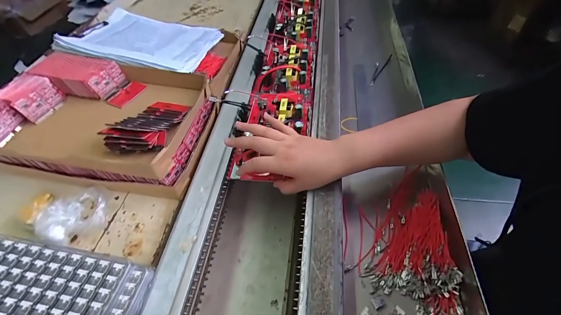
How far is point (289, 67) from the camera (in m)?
0.62
